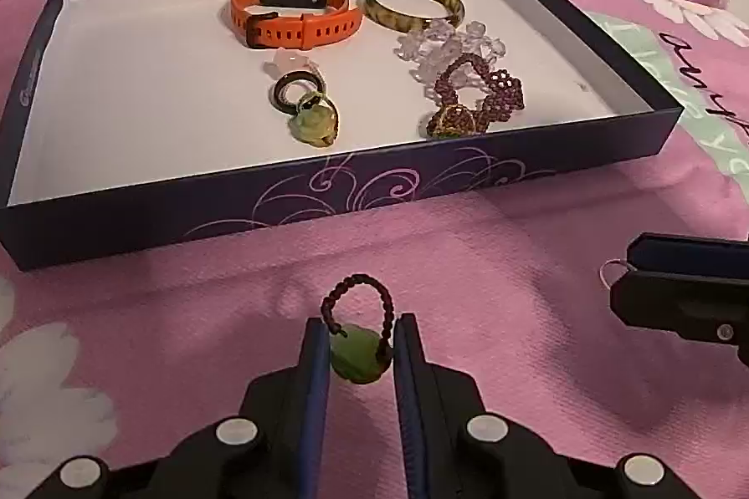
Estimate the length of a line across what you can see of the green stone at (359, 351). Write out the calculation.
Actual size ≈ 1.4 cm
Endpoints: (359, 327), (359, 384)
Apparent size = 384 - 327 = 57 px
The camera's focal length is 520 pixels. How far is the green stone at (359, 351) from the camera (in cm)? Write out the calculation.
Distance = focal length × actual size / apparent size = 520 × 1.4 / 57 = 12.8 cm
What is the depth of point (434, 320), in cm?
16.1
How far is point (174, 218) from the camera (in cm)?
16.0
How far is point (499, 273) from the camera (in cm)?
17.6
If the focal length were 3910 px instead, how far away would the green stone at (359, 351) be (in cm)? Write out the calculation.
Distance = focal length × actual size / apparent size = 3910 × 1.4 / 57 = 96.0 cm
